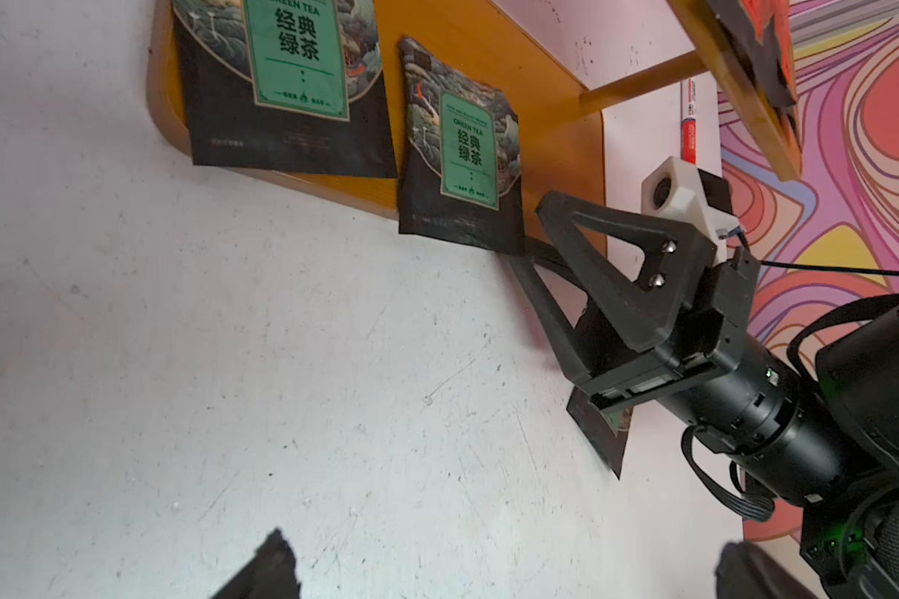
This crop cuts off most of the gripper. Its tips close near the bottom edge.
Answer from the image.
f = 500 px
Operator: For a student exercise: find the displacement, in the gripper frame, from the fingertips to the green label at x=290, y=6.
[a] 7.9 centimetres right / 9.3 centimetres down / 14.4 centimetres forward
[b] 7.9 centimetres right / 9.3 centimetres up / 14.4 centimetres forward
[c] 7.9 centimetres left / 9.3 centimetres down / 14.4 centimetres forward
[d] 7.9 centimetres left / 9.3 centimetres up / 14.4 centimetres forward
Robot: [d]
